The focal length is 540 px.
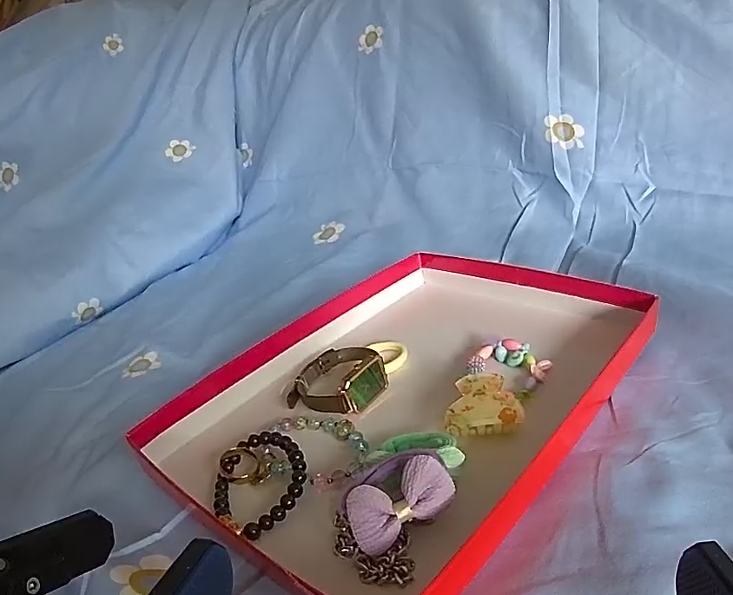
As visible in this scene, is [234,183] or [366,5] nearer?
[366,5]

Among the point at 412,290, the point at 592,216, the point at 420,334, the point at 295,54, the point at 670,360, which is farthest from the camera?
the point at 295,54

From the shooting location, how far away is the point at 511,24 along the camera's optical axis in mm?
582

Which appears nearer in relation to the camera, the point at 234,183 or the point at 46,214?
the point at 46,214

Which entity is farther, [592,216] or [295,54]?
[295,54]

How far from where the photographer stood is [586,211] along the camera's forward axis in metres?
0.530

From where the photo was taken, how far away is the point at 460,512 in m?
0.217

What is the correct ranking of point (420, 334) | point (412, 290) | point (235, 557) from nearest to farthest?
1. point (235, 557)
2. point (420, 334)
3. point (412, 290)

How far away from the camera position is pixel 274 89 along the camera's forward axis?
839mm

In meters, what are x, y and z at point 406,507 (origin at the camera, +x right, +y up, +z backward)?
(0.015, -0.084, -0.203)

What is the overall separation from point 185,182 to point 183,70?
238 mm

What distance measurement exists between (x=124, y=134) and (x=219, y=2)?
354 millimetres

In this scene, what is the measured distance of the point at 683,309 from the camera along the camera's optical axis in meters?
0.344

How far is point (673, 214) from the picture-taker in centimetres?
47.4

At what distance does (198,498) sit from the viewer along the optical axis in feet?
0.864

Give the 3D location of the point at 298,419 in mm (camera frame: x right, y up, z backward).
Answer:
(-41, -70, -308)

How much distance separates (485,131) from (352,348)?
373 mm

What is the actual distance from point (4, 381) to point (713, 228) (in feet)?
2.642

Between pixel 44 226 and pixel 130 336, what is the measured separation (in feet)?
0.904

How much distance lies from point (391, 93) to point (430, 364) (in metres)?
0.477

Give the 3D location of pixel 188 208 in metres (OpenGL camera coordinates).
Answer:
(-0.285, 0.148, -0.814)

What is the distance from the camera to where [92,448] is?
376 millimetres

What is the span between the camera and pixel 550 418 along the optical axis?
0.264m
